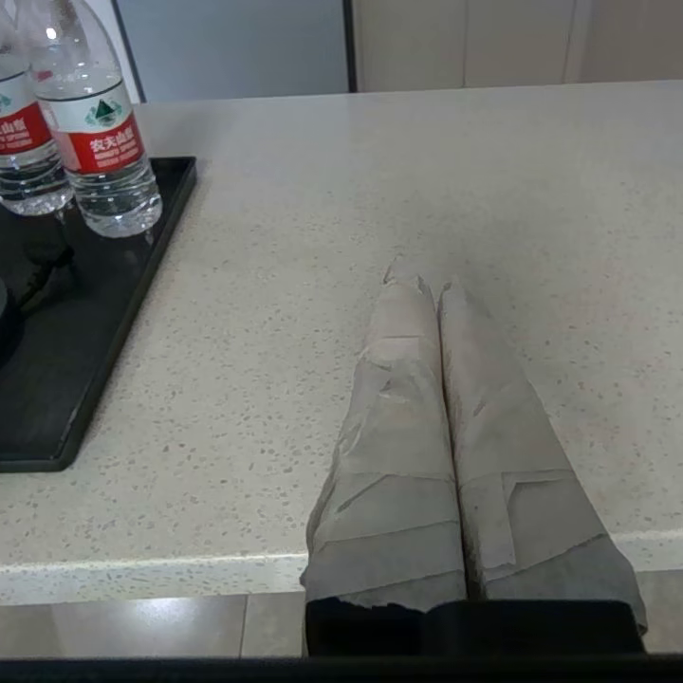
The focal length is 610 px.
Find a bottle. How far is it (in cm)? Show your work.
Pixel: (61, 31)
Endpoints: (49, 125), (129, 100)
Apparent size = √((129 − 49)² + (125 − 100)²) = 84 px
Actual size ≈ 6.1 cm
Depth = focal length × actual size / apparent size = 610 × 6.1 / 84 = 44.3 cm
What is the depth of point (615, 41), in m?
1.500
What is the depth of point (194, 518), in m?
0.309
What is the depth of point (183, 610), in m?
1.129
